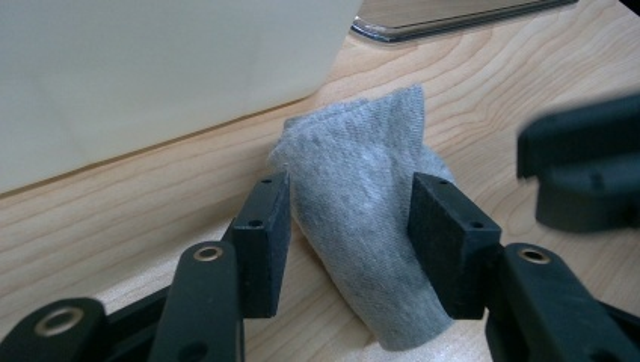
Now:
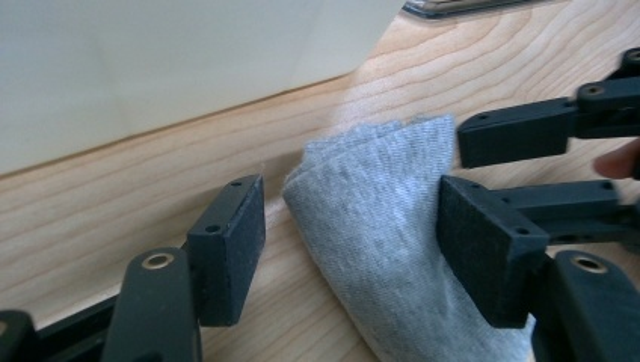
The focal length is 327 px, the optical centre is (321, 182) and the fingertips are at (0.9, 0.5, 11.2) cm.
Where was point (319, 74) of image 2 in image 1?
[276, 99]
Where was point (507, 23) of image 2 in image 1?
[468, 42]
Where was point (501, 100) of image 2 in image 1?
[463, 113]
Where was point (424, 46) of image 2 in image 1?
[385, 67]
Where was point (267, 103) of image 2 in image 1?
[227, 128]
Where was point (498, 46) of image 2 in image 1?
[459, 63]
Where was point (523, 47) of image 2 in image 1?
[484, 64]
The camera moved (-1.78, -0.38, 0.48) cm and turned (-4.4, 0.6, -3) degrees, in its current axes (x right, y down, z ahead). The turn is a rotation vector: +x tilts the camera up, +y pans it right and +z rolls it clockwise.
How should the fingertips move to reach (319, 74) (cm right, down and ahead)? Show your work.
Match in image 1: (276, 99)
Lens distortion: small
Corrected for the turn = (276, 99) rotated by (4.4, -0.6, 3) degrees = (277, 69)
Disparity in x = 277 - 319 = -42 px
Pixels from centre = 277 - 321 = -44 px
Depth = (focal length * move right - pixels from centre * move ahead) / disparity = (327 * (-1.78) - (-44) * 0.48) / (-42) = (-582.06 - (-21.12)) / (-42) = -560.94 / (-42) = 13.4 cm
Right of the camera = (x - centre x) * depth / focal length = (319 - 321) * 13.4 / 327 = -0.1 cm
Down from the camera = (y - centre y) * depth / focal length = (74 - 182) * 13.4 / 327 = -4.4 cm
From the fingertips = (right, down, depth) - fingertips = (-0.1, -4.4, 13.4) - (0.9, 0.5, 11.2) = (-1.0, -4.9, 2.2) cm
Is that point where the fingertips would close? no
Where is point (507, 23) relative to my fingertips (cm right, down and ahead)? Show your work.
Match in image 1: (468, 42)
Lens distortion: small
Corrected for the turn = (468, 42) rotated by (4.4, -0.6, 3) degrees = (477, 20)
Disparity in x = 477 - 507 = -30 px
Pixels from centre = 477 - 321 = 156 px
Depth = (focal length * move right - pixels from centre * move ahead) / disparity = (327 * (-1.78) - 156 * 0.48) / (-30) = (-582.06 - 74.88) / (-30) = -656.94 / (-30) = 21.9 cm
Right of the camera: about 12.7 cm
Down from the camera: about -10.8 cm
From the fingertips = (right, down, depth) - fingertips = (12.7, -10.8, 21.9) - (0.9, 0.5, 11.2) = (11.8, -11.3, 10.7) cm
Is that point where the fingertips would close? no
